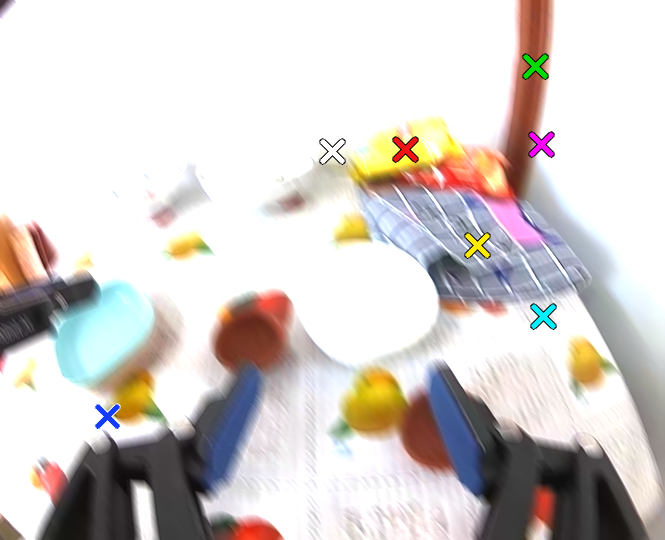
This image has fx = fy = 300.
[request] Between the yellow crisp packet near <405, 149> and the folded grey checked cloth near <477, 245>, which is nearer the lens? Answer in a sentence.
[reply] The closer one is the folded grey checked cloth.
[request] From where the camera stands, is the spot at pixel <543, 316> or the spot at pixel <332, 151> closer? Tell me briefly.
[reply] Should be the spot at pixel <543, 316>.
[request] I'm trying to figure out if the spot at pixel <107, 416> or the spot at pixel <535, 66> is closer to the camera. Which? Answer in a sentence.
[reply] That would be the spot at pixel <107, 416>.
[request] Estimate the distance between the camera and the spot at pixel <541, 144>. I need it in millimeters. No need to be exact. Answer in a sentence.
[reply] The spot at pixel <541, 144> sits about 487 mm away.
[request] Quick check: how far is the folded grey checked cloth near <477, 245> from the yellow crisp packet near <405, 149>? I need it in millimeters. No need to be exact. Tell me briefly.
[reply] Best guess: 202 mm.
